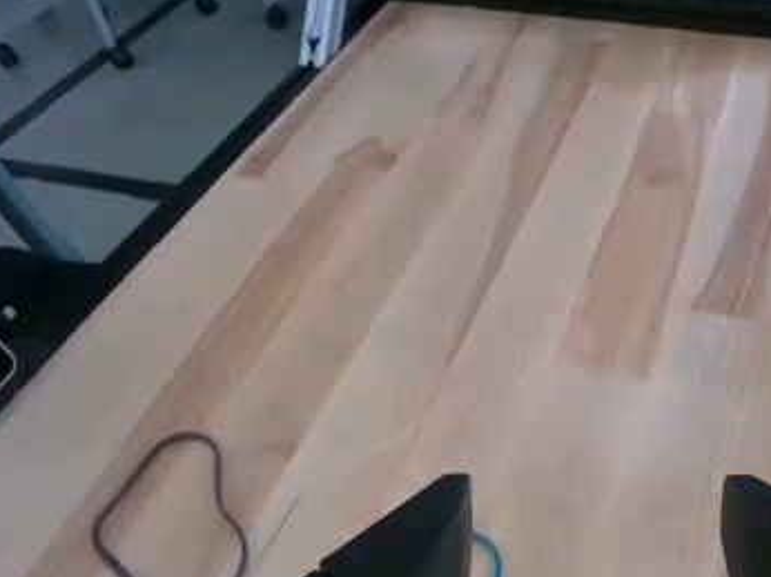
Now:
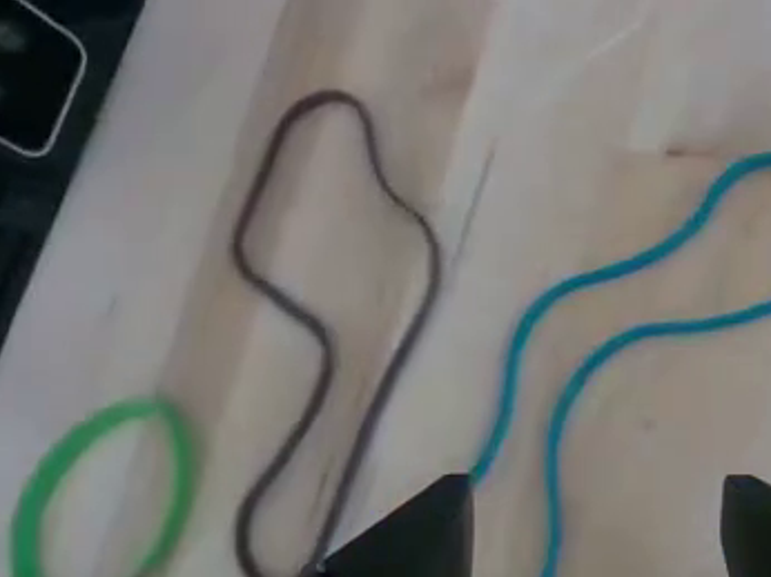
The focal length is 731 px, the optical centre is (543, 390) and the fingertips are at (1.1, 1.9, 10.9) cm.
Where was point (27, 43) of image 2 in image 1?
out of view
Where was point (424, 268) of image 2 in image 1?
[235, 566]
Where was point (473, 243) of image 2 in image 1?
[270, 555]
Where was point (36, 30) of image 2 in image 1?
out of view
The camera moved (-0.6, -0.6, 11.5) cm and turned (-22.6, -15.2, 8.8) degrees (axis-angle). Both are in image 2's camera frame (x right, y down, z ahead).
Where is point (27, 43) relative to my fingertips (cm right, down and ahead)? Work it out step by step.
In image 1: out of view, so can't triangulate
Depth by eye ≈ 21.8 cm
Right of the camera ≈ -15.6 cm
Down from the camera ≈ -10.5 cm
From the fingertips = (right, down, depth) − fingertips = (-15.6, -10.5, 21.8) − (1.1, 1.9, 10.9) = (-16.7, -12.4, 10.9) cm
Is that point where the fingertips would close? no
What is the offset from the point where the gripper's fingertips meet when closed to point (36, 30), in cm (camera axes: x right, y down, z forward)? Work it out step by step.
In image 1: out of view, so can't triangulate
Depth by eye ≈ 22.0 cm
Right of the camera ≈ -15.5 cm
Down from the camera ≈ -11.0 cm
From the fingertips = (right, down, depth) − fingertips = (-15.5, -11.0, 22.0) − (1.1, 1.9, 10.9) = (-16.6, -12.9, 11.1) cm
Is that point where the fingertips would close? no
